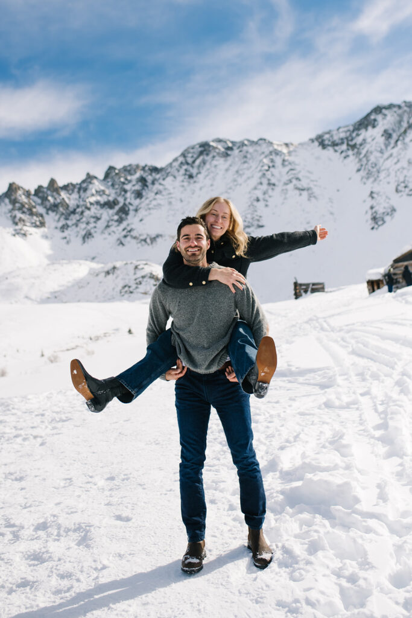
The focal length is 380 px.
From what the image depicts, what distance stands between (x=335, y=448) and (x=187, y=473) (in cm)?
159

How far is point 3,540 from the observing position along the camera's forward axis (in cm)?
267

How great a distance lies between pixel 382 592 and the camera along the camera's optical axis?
5.94ft

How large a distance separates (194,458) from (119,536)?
858 millimetres

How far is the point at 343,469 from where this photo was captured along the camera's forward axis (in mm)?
2910

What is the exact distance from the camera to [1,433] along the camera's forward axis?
4.96 m

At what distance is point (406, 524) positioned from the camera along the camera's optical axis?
2215 mm

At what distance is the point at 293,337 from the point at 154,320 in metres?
8.26

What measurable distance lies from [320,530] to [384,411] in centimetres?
201

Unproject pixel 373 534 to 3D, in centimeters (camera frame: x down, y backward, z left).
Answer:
(129, -219, -96)

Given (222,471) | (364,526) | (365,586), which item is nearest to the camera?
(365,586)

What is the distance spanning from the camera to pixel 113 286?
216 feet

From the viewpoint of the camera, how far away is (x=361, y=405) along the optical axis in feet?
14.2

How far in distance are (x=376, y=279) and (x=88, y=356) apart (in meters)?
20.9

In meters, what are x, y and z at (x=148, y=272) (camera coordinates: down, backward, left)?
(-6.29, -65.81, 9.97)

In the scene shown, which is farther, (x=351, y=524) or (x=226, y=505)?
(x=226, y=505)

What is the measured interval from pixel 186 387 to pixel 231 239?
3.63 feet

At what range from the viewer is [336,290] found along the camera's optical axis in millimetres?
35938

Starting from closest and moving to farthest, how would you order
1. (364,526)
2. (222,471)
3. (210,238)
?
(364,526)
(210,238)
(222,471)

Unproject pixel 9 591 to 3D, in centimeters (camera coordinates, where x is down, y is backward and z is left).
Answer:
(160, -217, 111)

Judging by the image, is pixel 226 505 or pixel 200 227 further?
pixel 226 505

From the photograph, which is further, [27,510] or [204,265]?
[27,510]

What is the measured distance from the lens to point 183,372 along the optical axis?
243 centimetres
